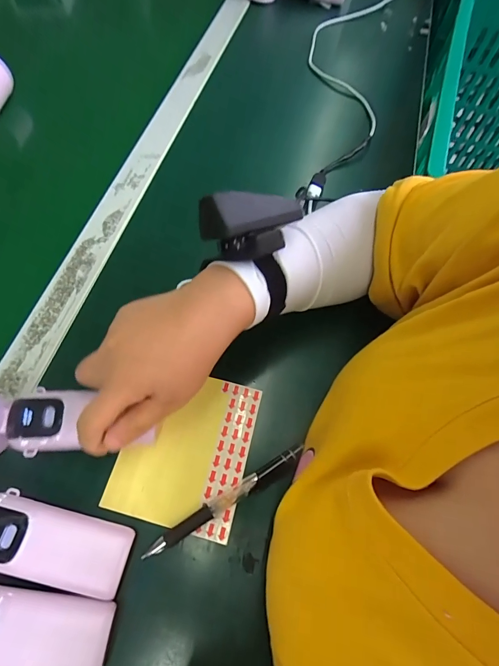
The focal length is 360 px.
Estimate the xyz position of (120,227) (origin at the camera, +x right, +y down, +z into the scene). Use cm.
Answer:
(-14.2, -11.4, 38.0)

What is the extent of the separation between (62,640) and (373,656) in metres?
0.184

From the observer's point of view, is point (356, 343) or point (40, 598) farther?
point (356, 343)

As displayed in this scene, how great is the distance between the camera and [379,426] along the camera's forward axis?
8.80 inches

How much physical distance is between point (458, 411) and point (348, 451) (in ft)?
0.225

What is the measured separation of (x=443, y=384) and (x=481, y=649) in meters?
0.113

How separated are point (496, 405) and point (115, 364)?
0.210 metres

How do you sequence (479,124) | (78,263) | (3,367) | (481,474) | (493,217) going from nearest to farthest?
1. (481,474)
2. (493,217)
3. (3,367)
4. (78,263)
5. (479,124)

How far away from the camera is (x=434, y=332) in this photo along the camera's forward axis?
0.725 ft

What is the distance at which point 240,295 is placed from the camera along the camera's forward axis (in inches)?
9.25

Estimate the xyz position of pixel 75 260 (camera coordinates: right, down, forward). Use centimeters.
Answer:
(-18.1, -7.4, 35.8)

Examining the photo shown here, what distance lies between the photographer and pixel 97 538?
0.783 ft

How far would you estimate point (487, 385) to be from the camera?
0.610 feet

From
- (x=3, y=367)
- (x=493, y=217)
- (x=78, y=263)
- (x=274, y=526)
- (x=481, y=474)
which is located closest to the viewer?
(x=481, y=474)

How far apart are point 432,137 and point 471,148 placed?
34.2 cm

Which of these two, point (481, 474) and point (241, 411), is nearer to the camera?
point (481, 474)

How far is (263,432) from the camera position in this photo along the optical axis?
384 millimetres

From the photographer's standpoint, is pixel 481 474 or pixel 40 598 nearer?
pixel 481 474

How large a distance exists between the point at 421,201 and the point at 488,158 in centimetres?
64.9

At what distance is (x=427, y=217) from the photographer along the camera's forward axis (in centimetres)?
25.6

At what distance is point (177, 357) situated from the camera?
22.0 cm

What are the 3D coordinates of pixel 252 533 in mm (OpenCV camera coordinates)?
(1, 150, 266)

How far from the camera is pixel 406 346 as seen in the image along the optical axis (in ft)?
0.761
